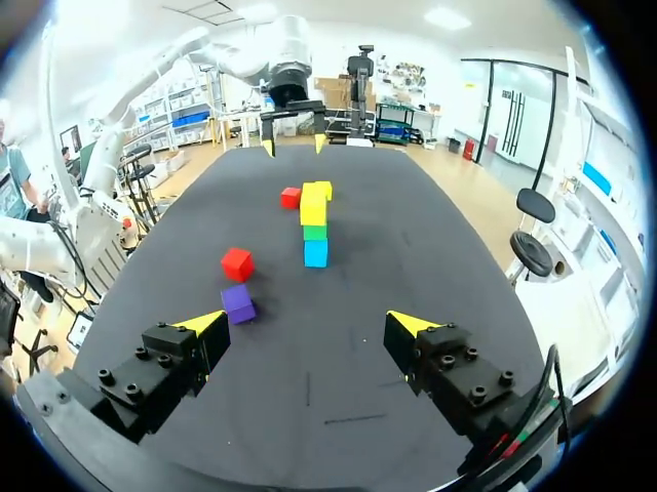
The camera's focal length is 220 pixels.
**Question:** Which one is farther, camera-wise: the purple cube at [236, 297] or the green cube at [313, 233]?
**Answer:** green cube

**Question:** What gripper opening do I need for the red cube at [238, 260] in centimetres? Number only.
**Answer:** 4.4

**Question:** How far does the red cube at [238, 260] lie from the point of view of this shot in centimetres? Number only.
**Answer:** 26.1

